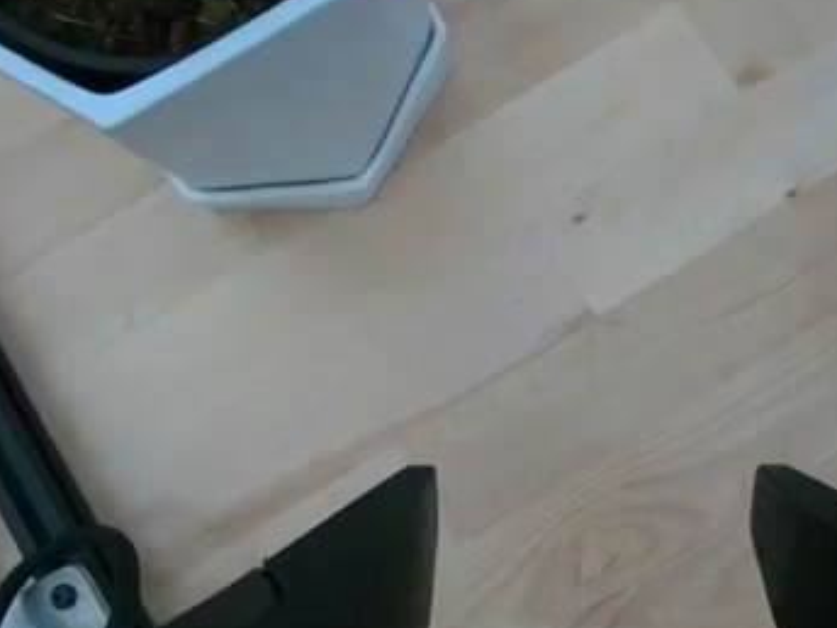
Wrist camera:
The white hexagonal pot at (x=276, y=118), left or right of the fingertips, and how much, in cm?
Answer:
8.4 cm to the left
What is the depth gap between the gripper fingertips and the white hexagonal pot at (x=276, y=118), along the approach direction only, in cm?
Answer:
14.1 cm
